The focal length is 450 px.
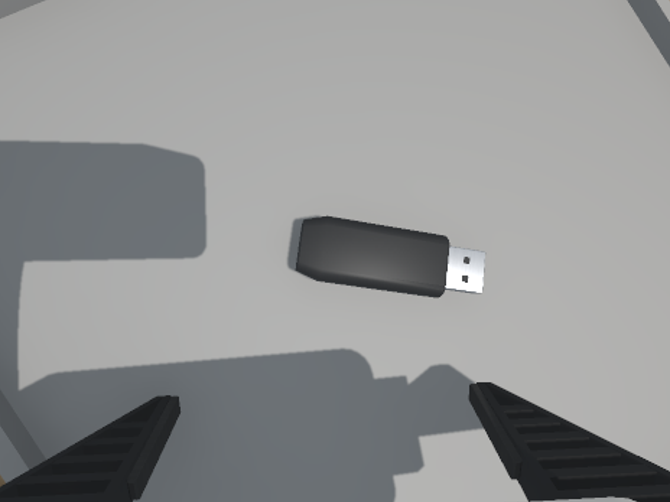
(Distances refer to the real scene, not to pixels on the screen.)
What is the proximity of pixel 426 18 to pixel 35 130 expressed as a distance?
0.116 meters

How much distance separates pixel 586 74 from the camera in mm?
148

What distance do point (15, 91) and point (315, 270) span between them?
0.089 meters

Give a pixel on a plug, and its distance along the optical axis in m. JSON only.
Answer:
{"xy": [386, 258], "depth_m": 0.118}

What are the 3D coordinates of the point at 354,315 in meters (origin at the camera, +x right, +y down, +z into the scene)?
(0.006, 0.018, 0.124)

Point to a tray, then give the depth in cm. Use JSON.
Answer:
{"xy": [234, 120], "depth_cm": 12.4}

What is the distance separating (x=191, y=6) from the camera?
126 mm

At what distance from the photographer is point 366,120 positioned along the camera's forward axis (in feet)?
0.431

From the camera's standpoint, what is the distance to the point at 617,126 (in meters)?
0.147

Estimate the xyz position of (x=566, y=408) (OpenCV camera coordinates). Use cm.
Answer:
(6.9, 4.7, 13.1)

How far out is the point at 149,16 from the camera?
0.124 m

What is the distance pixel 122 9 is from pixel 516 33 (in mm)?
119

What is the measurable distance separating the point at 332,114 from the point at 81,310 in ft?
0.277

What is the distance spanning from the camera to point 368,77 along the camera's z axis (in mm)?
133

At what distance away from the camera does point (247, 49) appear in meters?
0.128

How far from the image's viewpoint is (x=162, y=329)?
4.50 inches
